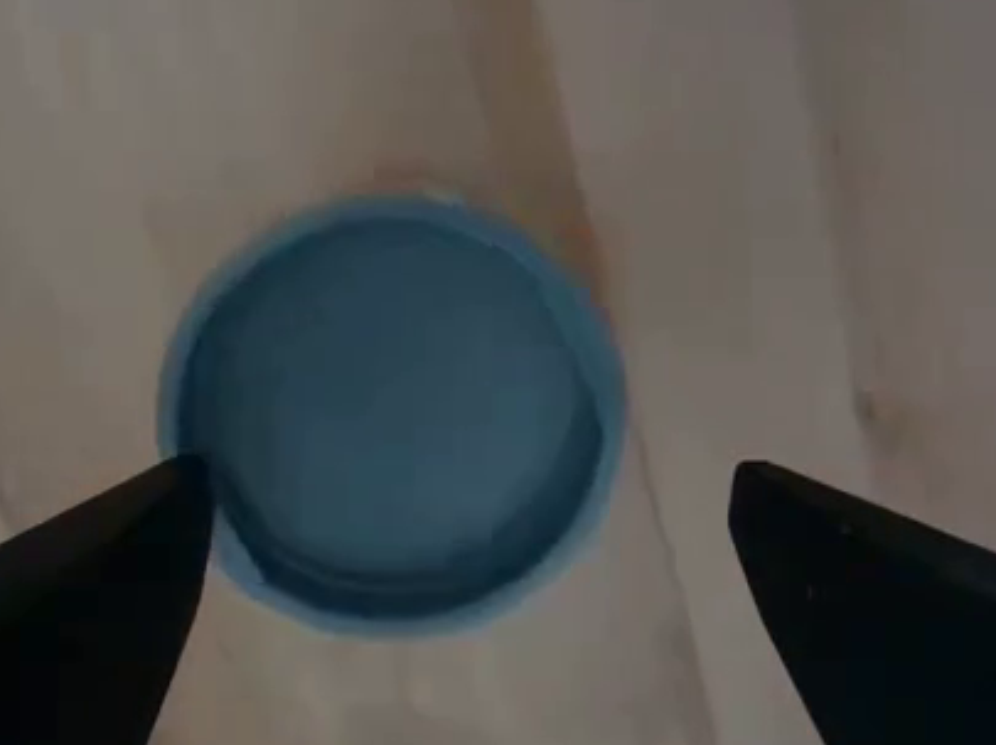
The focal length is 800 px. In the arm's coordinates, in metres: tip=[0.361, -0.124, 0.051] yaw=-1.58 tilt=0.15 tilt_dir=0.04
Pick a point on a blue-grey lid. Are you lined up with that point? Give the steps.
Blue-grey lid: pixel (372, 483)
Going straight down, the gripper lands at: (469, 393)
Gap right in the picture ≈ -0.020 m
Gap up in the picture ≈ -0.012 m
Picture right, in the arm's axes = (cos(yaw), sin(yaw)) = (cos(-1.58), sin(-1.58)) = (-0.009, -1.000)
Picture up, in the arm's axes = (-sin(yaw), cos(yaw)) = (1.000, -0.009)
Move = gap right · picture right + gap up · picture up = -0.020 · (-0.009, -1.000) + (-0.012) · (1.000, -0.009) = (-0.012, 0.020) m
Goal = tip + move = (0.361, -0.124) + (-0.012, 0.020) = (0.349, -0.104) m
Distance to move = √((-0.012)² + 0.020²) = 0.023 m
Lined up (within 0.02 m)? 0.023 ≥ 0.02, so no
